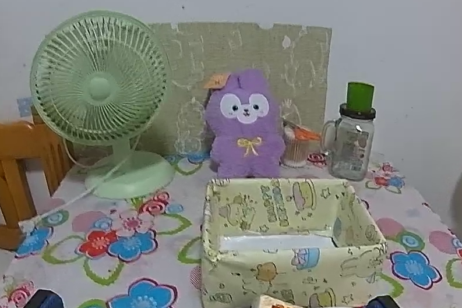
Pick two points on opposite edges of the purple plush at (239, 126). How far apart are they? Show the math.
Real size ≈ 13.2 cm
Opposite edges: (212, 130), (280, 120)
Size in pixels = √((280 - 212)² + (130 - 120)²) = 69 px
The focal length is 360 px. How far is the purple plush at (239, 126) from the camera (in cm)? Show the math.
Distance from the camera = focal length × real size / size in pixels = 360 × 13.2 / 69 = 68.9 cm
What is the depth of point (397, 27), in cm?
65.2
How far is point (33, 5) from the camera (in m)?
0.61
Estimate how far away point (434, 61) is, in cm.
68.5
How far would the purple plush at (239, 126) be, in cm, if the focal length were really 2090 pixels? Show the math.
Distance from the camera = focal length × real size / size in pixels = 2090 × 13.2 / 69 = 399.8 cm
